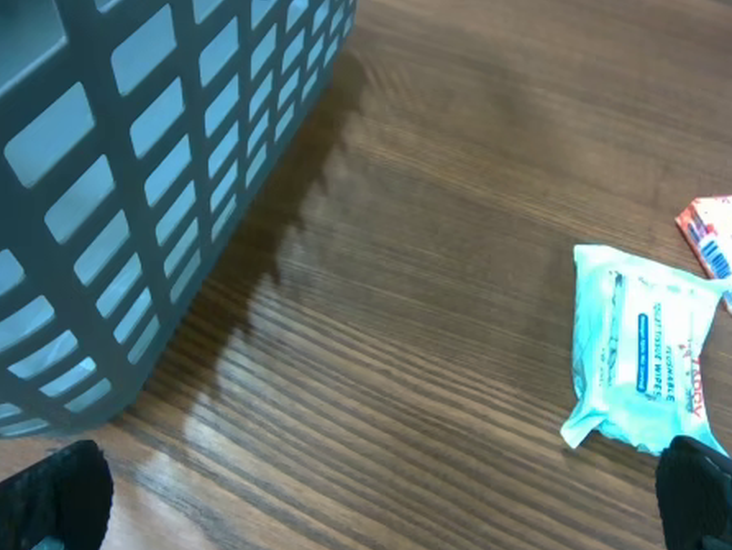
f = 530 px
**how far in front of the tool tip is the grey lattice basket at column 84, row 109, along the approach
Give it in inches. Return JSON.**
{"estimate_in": 2.4}

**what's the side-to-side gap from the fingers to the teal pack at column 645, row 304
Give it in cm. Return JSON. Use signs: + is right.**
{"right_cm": 13.6}

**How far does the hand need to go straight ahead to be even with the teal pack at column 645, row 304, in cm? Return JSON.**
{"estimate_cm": 17.4}

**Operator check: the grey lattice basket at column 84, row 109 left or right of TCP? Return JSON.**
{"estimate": "left"}

